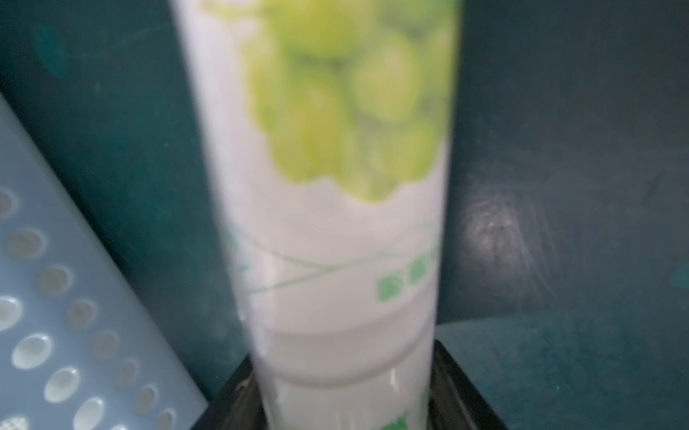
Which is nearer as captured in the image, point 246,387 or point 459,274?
point 246,387

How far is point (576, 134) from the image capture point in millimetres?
75

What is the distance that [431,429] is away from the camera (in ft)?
0.27

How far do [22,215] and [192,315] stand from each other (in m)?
0.07

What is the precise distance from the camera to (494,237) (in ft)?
0.31

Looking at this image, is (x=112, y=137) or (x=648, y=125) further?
(x=112, y=137)

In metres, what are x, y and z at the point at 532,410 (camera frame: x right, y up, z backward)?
(0.077, -0.075, -0.120)

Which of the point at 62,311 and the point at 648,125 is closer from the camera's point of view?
the point at 648,125

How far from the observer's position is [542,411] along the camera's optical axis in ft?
0.39

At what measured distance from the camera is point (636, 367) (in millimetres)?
104

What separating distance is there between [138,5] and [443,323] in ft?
0.47

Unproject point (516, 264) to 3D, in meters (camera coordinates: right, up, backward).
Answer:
(0.057, -0.015, -0.096)

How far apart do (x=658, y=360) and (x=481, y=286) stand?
0.211 ft

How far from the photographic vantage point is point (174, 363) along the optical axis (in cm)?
13.0

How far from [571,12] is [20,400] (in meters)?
0.18

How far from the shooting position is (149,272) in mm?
124

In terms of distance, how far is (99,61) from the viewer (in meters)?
0.09

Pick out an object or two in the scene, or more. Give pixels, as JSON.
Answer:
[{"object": "white roll", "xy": [335, 217]}]
